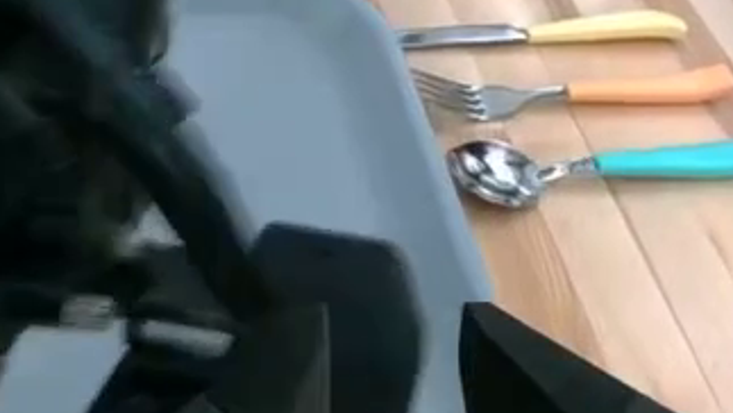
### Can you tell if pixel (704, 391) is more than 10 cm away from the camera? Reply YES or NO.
YES

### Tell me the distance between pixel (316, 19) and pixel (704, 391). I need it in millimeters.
That's roughly 262 mm.

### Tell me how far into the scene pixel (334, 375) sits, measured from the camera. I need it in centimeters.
Roughly 14.2 cm from the viewpoint.

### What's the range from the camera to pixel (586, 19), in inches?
It's roughly 17.7 in from the lens.

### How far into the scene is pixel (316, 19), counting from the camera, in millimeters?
Pixel (316, 19) sits about 395 mm away.

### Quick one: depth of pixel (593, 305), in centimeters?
Maybe 34.1 cm.

